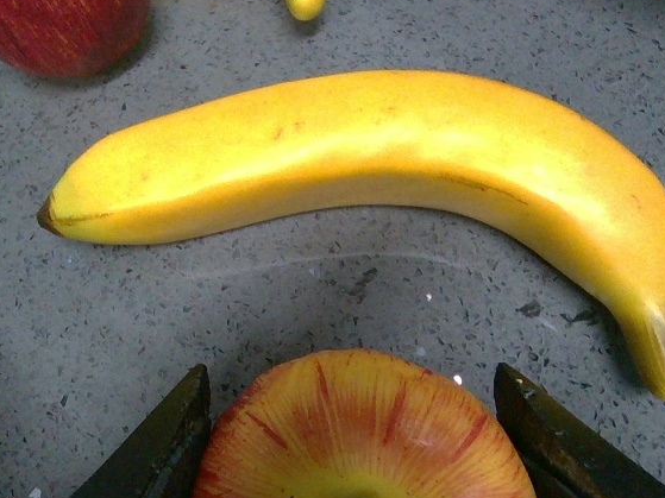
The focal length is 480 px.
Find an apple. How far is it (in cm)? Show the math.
Pixel: (359, 459)
Endpoints: (206, 451), (515, 451)
Apparent span = 515 - 206 = 309 px
Physical span ≈ 5.0 cm
Distance = focal length × physical span / apparent span = 480 × 5.0 / 309 = 7.8 cm
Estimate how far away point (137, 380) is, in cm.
14.3
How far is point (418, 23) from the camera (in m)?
0.190
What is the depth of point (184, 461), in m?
0.076
